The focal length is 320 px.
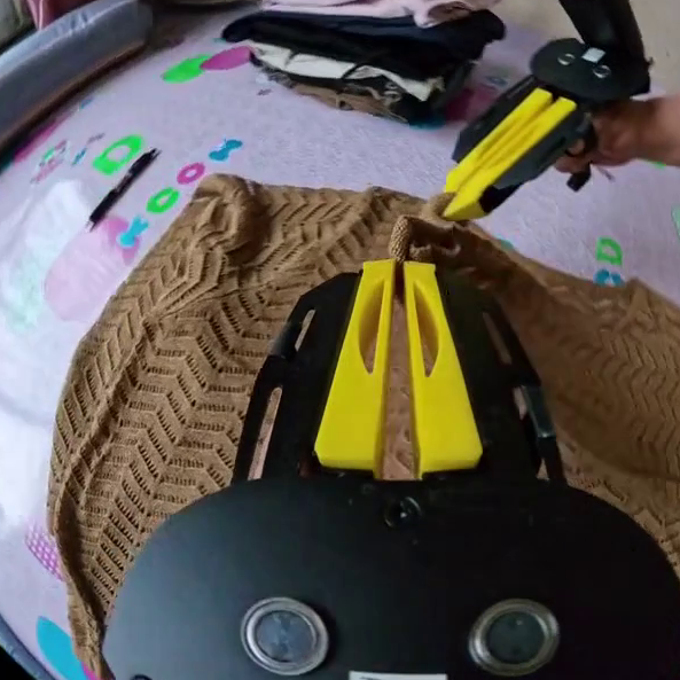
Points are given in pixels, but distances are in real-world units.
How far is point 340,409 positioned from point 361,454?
0.49 inches

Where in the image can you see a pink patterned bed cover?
[30, 350]

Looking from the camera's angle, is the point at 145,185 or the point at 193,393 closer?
the point at 193,393

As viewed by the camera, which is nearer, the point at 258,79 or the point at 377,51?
the point at 377,51

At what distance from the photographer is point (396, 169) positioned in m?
0.37

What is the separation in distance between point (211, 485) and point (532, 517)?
243 millimetres

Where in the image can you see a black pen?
(123, 184)

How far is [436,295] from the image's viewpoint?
0.333 ft

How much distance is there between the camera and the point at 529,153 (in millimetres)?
124

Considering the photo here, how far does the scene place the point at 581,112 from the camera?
4.21 inches

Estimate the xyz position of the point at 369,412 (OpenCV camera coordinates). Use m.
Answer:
(0.006, 0.017, 0.075)

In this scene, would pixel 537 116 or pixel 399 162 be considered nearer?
pixel 537 116

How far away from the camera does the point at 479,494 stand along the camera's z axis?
2.06 inches

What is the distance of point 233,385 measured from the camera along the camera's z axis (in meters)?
0.26

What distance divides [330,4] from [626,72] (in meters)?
0.39

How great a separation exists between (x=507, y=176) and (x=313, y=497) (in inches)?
6.27

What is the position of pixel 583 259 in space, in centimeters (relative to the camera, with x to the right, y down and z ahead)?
(28.9, -8.6, 30.3)

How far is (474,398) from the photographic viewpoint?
0.242 feet

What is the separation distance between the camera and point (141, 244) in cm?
34.7
